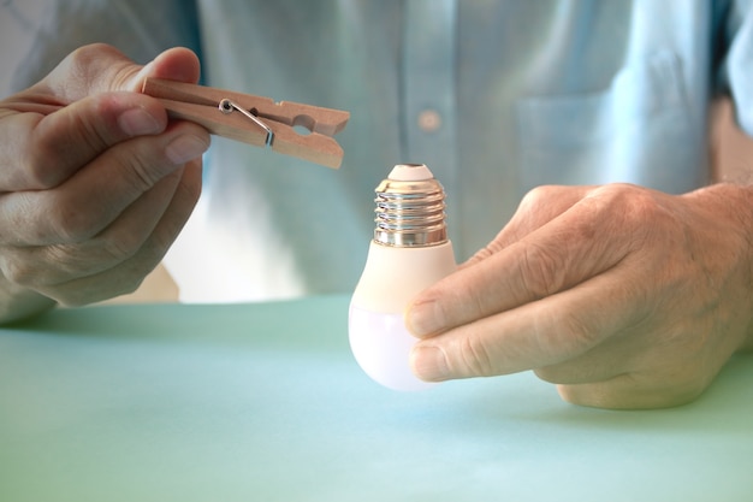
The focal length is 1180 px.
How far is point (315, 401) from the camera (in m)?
0.467
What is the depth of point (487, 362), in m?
0.421
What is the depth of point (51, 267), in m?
0.489
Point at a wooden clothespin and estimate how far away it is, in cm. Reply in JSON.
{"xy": [255, 119], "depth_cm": 41.7}
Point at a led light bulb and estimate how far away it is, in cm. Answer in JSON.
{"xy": [398, 272], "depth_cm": 42.8}
